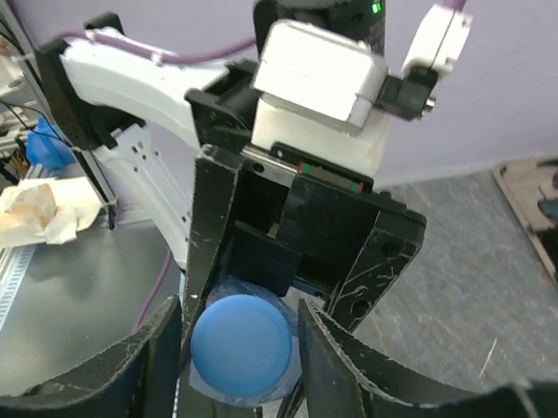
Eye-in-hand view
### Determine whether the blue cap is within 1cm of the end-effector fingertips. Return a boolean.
false

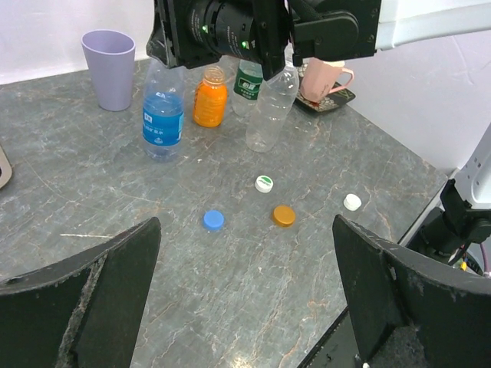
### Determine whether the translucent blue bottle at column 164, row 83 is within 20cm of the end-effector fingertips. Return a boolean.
false

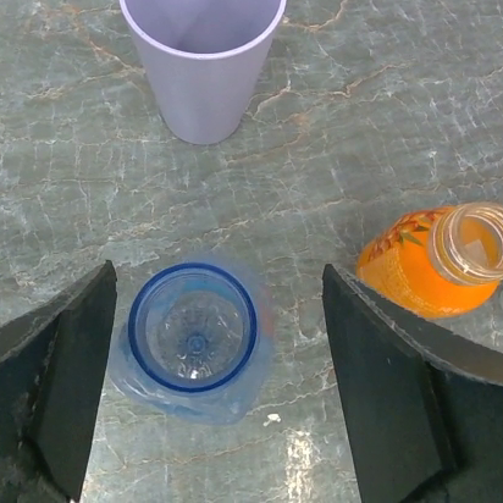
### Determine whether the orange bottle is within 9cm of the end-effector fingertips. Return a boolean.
false

